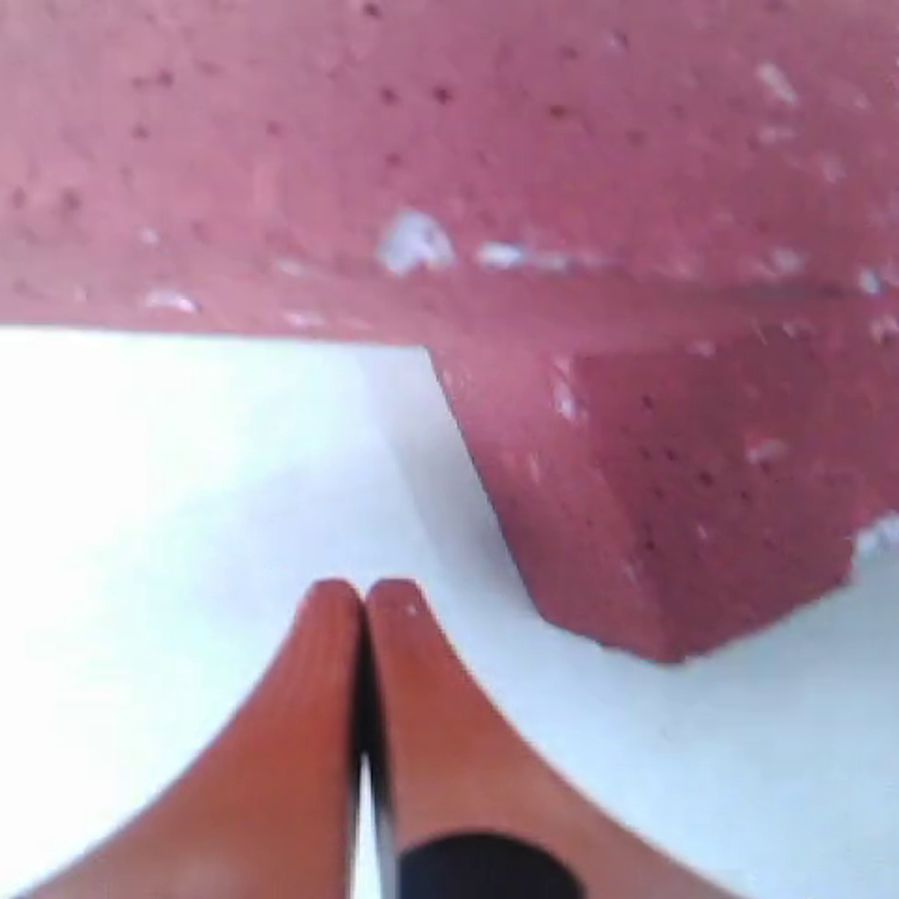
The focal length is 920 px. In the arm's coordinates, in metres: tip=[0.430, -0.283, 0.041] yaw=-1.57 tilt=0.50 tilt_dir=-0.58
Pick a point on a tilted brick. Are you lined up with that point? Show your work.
Tilted brick: at (356, 152)
Where the gripper would land: (282, 596)
Offset right in the picture ≈ -0.015 m, ignoring height (the point only appears right of the landing spot because of the viewpoint)
Offset up in the picture ≈ 0.050 m
Picture right, in the arm's axes = (cos(yaw), sin(yaw)) = (cos(-1.57), sin(-1.57)) = (0.001, -1.000)
Picture up, in the arm's axes = (-sin(yaw), cos(yaw)) = (1.000, 0.001)
Move = offset right · picture right + offset up · picture up = -0.015 · (0.001, -1.000) + 0.050 · (1.000, 0.001) = (0.050, 0.015) m
Target = tip + move = (0.430, -0.283) + (0.050, 0.015) = (0.480, -0.268) m
Length of the move = √(0.050² + 0.015²) = 0.052 m
Lined up (within 0.02 m)? 0.052 ≥ 0.02, so no
